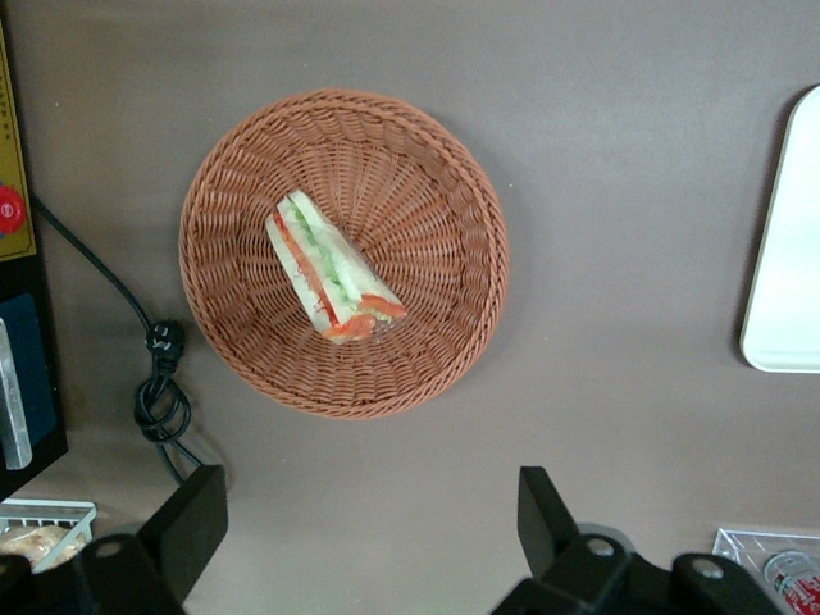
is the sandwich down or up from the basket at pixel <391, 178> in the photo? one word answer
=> down
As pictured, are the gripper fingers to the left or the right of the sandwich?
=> right
